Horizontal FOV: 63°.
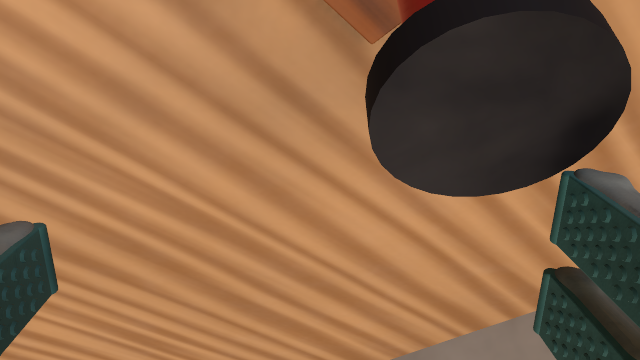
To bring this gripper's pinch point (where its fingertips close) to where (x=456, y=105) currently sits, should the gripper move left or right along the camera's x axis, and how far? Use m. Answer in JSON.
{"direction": "right", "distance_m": 0.036}

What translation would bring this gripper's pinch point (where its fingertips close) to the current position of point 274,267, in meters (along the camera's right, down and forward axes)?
(-0.049, 0.085, 0.489)

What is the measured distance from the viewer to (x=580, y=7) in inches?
4.22

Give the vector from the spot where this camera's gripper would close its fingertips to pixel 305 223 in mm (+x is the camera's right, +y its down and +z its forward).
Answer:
(-11, 27, 419)

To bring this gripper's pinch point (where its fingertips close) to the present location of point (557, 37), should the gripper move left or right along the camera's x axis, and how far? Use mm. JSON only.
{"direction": "right", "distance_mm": 53}

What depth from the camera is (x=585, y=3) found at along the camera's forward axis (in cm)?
11.1

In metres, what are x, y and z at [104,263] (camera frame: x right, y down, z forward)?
(-0.247, 0.096, 0.604)

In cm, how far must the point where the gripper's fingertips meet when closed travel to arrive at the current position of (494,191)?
5.8

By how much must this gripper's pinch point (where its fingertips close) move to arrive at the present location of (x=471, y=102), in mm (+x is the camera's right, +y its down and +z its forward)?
(39, -36, -8)

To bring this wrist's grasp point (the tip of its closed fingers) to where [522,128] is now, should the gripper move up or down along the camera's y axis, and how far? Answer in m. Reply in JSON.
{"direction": "up", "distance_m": 0.031}

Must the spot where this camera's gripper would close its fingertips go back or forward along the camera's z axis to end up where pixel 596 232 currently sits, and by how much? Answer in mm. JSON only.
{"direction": "back", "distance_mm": 21}

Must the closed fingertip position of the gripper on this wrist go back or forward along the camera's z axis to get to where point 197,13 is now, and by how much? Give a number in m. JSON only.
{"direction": "forward", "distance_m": 0.224}

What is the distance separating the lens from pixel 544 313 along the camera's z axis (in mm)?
132

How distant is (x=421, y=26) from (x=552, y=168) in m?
0.057

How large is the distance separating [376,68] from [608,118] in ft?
0.187

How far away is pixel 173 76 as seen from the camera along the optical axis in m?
0.395

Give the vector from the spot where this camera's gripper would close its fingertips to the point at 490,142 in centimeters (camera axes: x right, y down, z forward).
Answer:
(4.7, -2.8, 0.2)

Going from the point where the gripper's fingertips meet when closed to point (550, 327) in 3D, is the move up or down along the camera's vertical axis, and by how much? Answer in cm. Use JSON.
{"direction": "down", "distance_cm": 1.8}

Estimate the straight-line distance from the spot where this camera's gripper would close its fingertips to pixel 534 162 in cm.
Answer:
6.5

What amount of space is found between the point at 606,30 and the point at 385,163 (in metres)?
0.057
